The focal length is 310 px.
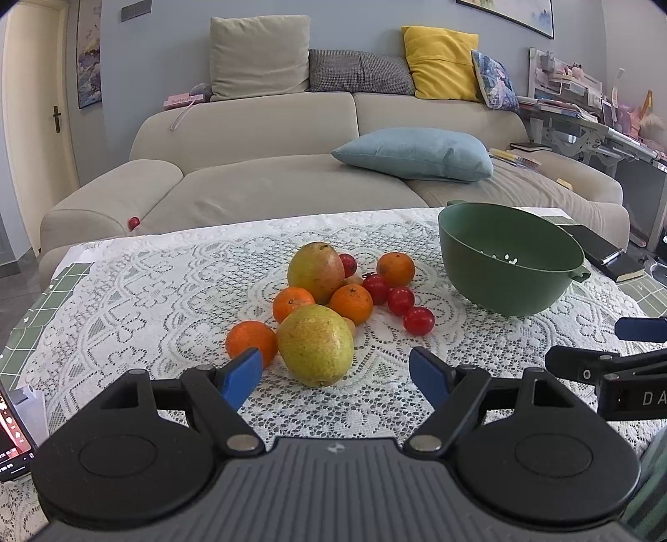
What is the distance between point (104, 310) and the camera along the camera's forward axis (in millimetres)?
339

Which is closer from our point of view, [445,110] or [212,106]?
[212,106]

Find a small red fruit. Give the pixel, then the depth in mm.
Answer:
(134, 222), 656 mm

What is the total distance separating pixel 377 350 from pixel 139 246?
0.481 meters

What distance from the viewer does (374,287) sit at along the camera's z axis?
340 mm

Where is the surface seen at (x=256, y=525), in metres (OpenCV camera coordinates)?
(-0.013, 0.040, 0.038)

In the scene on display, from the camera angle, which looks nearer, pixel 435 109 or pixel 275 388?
pixel 275 388

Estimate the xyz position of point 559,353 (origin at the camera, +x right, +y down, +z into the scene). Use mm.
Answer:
(127, 42, 139)

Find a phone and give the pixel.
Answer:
[12,433]

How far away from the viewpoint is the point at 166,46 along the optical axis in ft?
3.246

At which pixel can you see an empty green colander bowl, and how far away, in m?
(507,287), 0.281 m

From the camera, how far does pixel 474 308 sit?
0.343m

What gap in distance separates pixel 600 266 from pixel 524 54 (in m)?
1.731

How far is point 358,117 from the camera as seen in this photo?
3.954 ft

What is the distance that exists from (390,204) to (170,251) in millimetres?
466

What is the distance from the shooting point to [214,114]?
1088mm

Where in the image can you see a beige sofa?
[267,167]

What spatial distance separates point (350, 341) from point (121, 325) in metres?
0.285

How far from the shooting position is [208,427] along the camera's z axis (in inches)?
2.53

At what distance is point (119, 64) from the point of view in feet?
3.164

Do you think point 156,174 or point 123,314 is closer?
point 123,314
